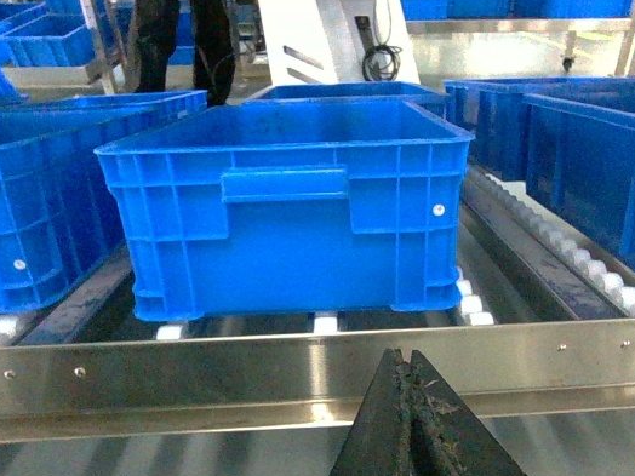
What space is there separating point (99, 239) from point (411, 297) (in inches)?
15.25

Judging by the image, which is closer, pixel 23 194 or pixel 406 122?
pixel 23 194

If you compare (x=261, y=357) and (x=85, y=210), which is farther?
(x=85, y=210)

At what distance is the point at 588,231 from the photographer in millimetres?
637

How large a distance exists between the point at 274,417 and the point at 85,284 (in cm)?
24.5

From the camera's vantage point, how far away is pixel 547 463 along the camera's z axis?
0.677 m

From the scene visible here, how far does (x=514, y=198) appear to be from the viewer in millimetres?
806

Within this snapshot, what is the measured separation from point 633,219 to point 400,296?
0.982ft

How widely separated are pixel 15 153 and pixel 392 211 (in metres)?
0.345

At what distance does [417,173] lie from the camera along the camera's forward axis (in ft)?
1.327

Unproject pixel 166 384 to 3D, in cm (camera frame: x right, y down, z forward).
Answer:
(-12.8, 12.5, 41.6)

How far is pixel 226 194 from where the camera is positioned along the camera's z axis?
405 mm

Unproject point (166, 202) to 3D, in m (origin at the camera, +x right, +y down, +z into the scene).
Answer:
(-0.128, -0.029, 0.424)

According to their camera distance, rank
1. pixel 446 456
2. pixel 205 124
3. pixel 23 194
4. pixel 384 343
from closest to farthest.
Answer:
pixel 446 456 → pixel 384 343 → pixel 23 194 → pixel 205 124

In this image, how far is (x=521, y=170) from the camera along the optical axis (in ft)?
2.789

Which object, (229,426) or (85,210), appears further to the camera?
(85,210)

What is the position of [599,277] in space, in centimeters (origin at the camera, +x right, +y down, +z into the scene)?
(31.8, 4.5, 52.6)

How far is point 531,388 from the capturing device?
1.370 ft

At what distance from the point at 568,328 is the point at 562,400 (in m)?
0.080

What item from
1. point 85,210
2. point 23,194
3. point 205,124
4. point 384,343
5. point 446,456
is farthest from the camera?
point 205,124

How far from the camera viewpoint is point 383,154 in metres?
0.401

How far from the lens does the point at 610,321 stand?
392 millimetres

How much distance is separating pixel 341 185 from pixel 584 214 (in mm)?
427
